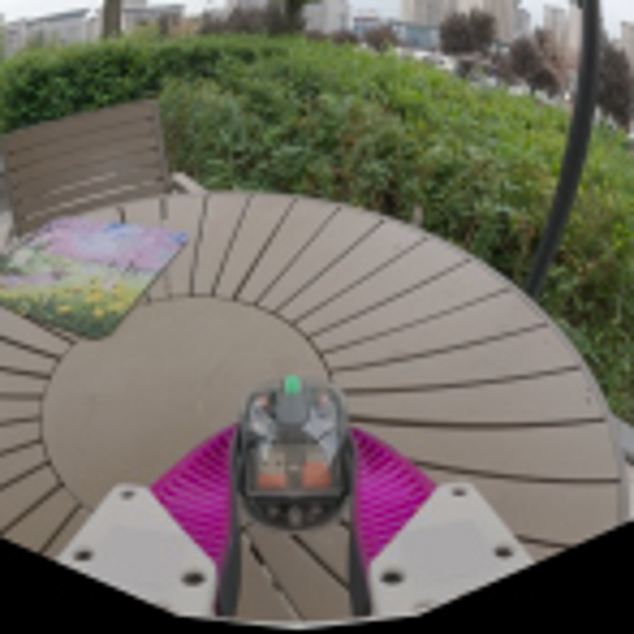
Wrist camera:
> Depth to the spot at (x=437, y=183), please. Give it in inches.
63.0
> From the camera's point of view, is the spot at (x=144, y=278) or the spot at (x=71, y=308) farther away?
spot at (x=144, y=278)
> Please report the distance between the lens and the spot at (x=377, y=153). Give it in inches.
71.9
> what depth is the spot at (x=450, y=360) at
Give it in inches.
13.8
> The spot at (x=381, y=416) is how far from the camera? Give it in inches.
11.7
> Quick check: how far is the spot at (x=437, y=183) from the spot at (x=377, y=153)? Give it in inches.
16.2
> Estimate depth: the spot at (x=562, y=377). Give it in inches.
13.1
> The spot at (x=562, y=377) to the spot at (x=144, y=278), how far? Give it in inches.
18.9
